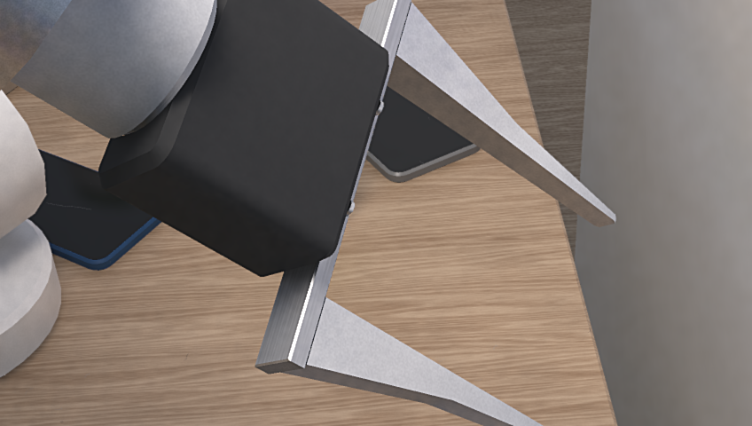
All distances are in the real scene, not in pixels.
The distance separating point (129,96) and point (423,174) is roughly 52 cm.
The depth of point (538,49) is 265 cm.
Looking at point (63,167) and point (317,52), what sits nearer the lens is point (317,52).
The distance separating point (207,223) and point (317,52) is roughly 6 cm.
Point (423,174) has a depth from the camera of 83 cm.
